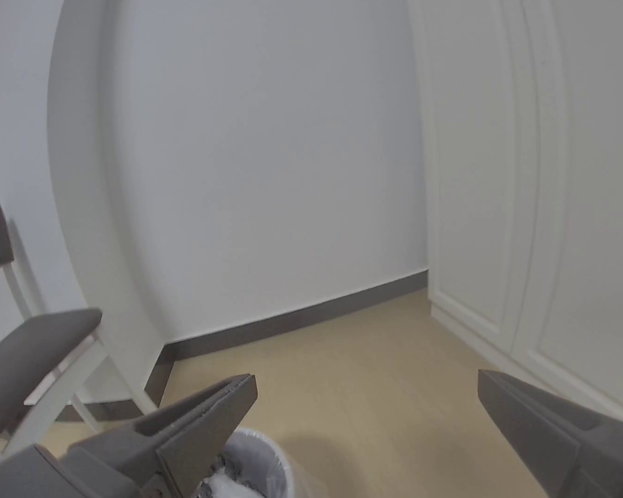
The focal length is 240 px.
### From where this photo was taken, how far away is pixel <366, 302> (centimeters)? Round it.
about 103 centimeters

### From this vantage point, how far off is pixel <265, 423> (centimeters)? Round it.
about 58 centimeters

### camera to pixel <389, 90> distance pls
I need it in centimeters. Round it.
about 81 centimeters

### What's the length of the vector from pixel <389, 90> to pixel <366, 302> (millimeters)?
about 890 millimeters

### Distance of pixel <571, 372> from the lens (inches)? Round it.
about 11 inches

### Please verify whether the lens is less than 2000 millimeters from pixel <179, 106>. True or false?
true

